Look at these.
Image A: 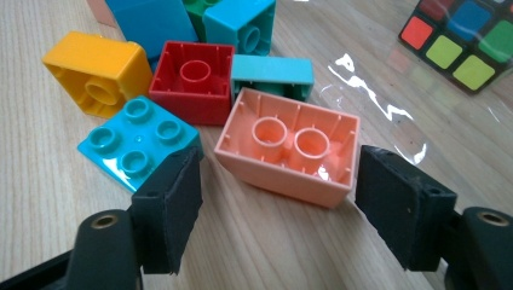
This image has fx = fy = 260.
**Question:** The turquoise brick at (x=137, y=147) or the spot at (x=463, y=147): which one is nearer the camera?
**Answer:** the turquoise brick at (x=137, y=147)

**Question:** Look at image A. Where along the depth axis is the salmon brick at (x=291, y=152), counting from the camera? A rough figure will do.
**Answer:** 10 cm

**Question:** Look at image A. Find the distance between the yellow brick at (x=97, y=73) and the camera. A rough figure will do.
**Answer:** 10 cm

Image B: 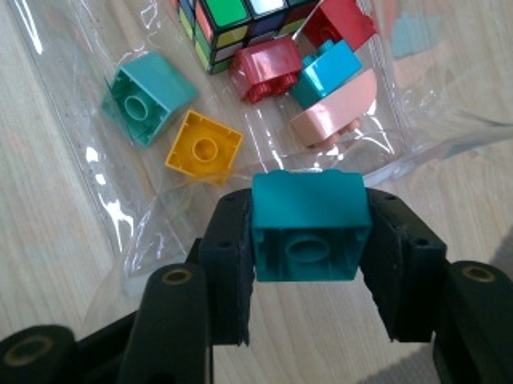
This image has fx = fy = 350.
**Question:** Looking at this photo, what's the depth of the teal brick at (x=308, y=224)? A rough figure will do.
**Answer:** 9 cm

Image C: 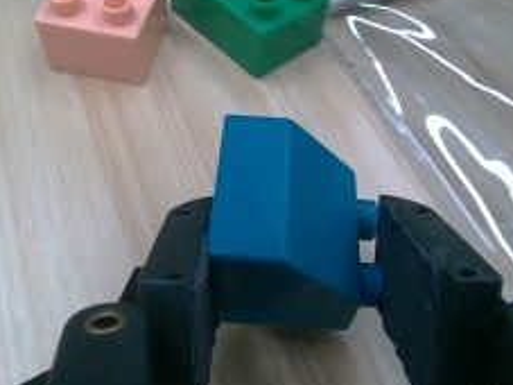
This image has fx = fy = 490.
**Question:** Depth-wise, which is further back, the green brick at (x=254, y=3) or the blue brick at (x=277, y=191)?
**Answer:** the green brick

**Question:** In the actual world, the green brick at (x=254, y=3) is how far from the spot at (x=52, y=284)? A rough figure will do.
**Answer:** 10 cm

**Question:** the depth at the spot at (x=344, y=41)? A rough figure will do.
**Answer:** 18 cm

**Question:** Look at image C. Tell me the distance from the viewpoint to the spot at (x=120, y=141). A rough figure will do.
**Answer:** 15 cm

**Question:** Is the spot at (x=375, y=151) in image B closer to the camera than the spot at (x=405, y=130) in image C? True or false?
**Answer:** false

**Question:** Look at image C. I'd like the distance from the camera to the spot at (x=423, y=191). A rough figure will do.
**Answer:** 14 cm

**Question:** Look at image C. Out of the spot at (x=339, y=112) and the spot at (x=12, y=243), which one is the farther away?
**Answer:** the spot at (x=339, y=112)

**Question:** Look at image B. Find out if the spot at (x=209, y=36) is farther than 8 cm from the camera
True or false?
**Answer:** true

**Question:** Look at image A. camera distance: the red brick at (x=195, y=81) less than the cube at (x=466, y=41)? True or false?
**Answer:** true

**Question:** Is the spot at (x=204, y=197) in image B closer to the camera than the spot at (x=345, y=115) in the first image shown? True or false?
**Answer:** false

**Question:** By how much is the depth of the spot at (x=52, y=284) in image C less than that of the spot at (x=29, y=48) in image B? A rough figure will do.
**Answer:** 7 cm

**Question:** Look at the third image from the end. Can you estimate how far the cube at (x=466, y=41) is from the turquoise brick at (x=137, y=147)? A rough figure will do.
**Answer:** 16 cm

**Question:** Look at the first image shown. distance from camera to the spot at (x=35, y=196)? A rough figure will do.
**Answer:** 10 cm

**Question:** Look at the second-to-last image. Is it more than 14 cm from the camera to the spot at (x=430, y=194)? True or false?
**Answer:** true

